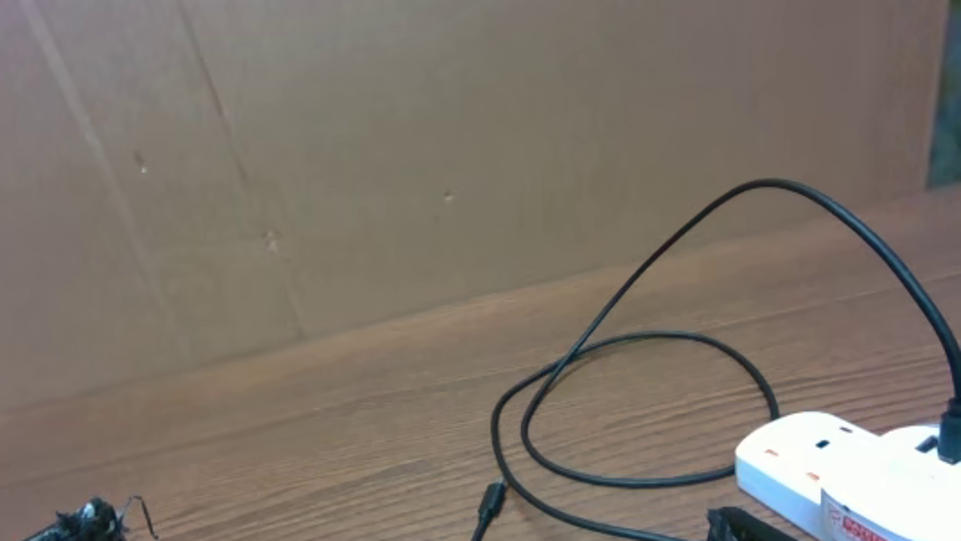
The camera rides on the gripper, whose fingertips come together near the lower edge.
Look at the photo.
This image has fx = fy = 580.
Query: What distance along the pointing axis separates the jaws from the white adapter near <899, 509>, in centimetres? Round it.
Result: approximately 10 centimetres
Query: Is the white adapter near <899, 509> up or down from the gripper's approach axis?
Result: down
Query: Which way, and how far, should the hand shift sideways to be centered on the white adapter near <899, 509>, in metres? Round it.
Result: 0.18 metres to the right
